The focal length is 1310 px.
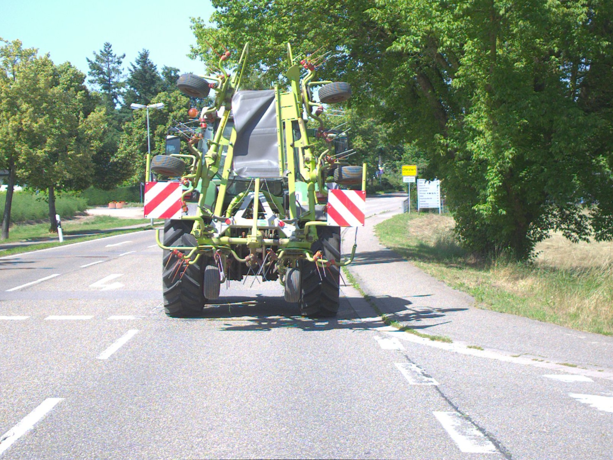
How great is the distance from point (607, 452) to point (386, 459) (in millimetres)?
1404

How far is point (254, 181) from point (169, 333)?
3052 millimetres

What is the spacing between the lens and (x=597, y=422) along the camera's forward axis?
9.28 metres

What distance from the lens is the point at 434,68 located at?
28889mm

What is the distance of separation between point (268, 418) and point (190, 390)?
1.52 m

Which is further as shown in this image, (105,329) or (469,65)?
(469,65)

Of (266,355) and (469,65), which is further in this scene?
(469,65)

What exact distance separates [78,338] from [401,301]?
599 cm

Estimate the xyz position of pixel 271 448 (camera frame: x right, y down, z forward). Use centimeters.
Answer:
(-21, 132, 797)

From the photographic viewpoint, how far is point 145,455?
7676mm

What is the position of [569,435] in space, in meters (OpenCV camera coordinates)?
(1.71, 1.33, 8.58)

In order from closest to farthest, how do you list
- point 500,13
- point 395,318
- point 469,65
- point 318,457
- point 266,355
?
point 318,457
point 266,355
point 395,318
point 500,13
point 469,65

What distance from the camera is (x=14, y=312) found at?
1727 centimetres

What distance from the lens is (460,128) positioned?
28010 millimetres

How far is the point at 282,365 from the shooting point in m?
11.9

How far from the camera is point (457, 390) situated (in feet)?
34.6

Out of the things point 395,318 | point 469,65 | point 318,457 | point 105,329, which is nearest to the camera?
point 318,457

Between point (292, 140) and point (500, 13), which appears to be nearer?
point (292, 140)

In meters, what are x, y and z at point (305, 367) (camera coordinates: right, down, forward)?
(-0.01, 1.24, 11.96)

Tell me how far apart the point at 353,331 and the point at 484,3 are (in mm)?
8843

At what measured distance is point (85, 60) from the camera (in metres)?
69.1

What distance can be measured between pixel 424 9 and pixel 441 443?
16.5 metres

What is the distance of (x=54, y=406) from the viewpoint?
9.54m
